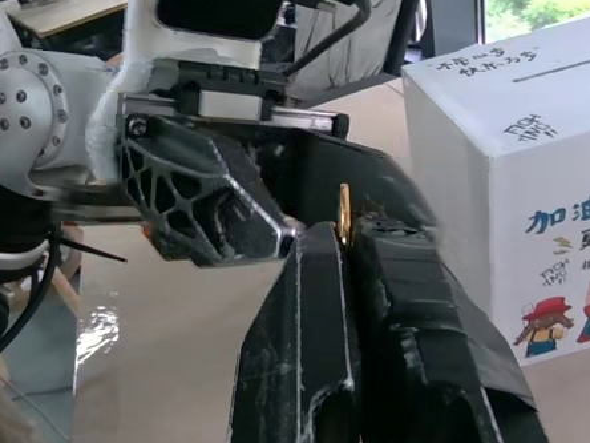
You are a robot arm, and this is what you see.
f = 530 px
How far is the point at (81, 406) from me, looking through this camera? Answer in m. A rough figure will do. 0.35 metres
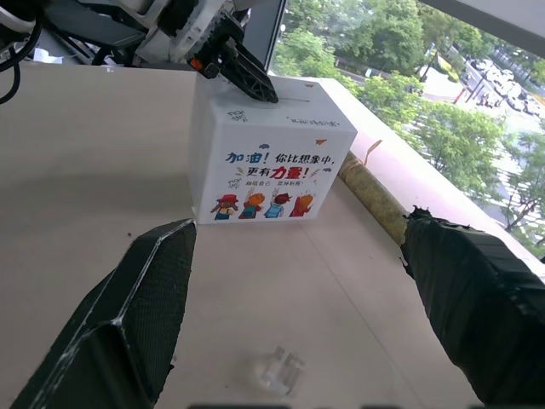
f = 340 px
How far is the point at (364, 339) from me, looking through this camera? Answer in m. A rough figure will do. 0.37 metres
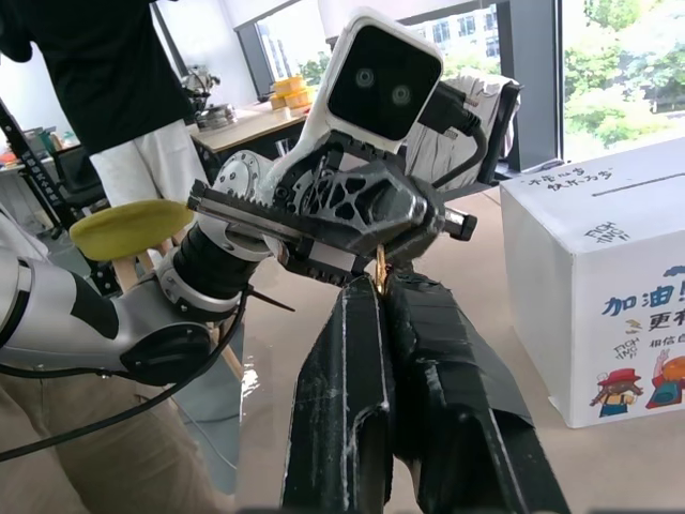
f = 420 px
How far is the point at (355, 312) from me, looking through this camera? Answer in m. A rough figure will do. 0.07 metres
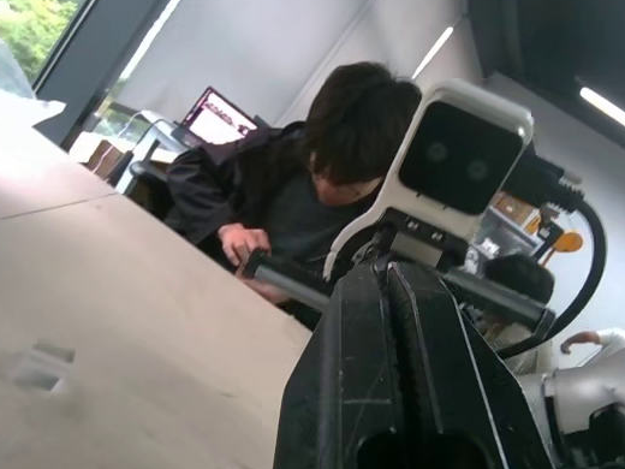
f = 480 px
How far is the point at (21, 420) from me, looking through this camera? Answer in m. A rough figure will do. 0.28 metres
